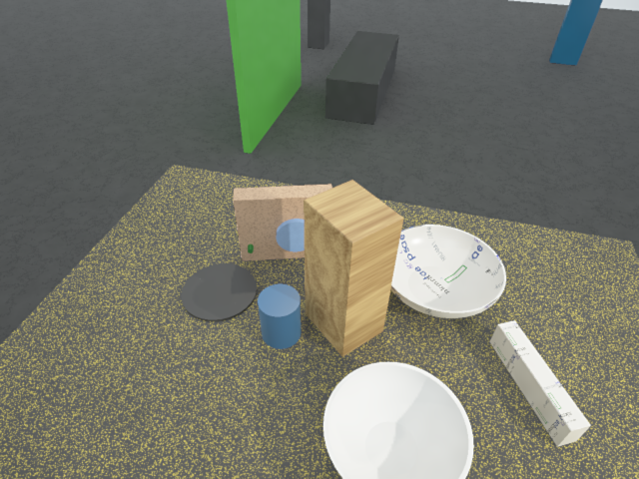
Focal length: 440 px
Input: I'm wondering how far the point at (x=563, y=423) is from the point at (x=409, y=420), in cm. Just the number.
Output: 13
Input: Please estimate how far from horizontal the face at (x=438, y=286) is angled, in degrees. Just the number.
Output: 0
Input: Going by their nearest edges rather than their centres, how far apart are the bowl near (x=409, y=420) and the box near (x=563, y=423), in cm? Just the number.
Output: 9
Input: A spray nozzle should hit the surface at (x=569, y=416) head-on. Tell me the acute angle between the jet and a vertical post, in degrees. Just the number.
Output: 1
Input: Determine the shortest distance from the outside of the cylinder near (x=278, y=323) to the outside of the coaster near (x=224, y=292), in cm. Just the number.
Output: 3
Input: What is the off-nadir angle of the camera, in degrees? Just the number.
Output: 48
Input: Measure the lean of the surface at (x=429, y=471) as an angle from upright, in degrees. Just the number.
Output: 51
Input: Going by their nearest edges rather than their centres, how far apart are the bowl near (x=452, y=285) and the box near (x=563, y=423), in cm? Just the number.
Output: 2
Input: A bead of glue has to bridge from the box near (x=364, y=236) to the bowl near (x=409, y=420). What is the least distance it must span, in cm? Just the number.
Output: 4
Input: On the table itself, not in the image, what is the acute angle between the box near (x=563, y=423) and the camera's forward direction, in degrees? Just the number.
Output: 15
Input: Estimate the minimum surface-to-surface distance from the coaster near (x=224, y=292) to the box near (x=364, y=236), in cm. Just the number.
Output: 7
